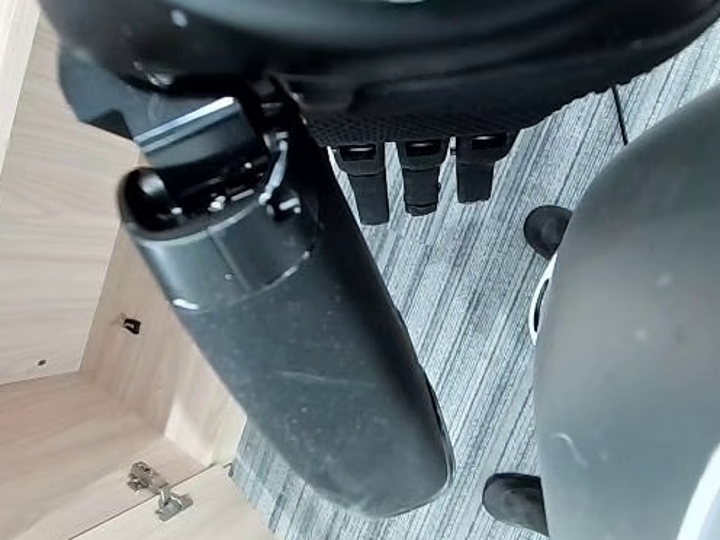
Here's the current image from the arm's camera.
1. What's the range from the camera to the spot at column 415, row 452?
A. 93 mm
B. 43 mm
A
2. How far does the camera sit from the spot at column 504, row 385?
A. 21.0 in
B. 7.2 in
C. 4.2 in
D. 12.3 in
A
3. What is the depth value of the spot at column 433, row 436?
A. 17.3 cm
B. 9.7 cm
B
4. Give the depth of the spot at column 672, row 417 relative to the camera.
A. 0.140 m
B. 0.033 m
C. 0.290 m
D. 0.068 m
D
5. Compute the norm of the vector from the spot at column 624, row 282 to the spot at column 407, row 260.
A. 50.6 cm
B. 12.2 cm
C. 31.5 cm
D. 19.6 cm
A
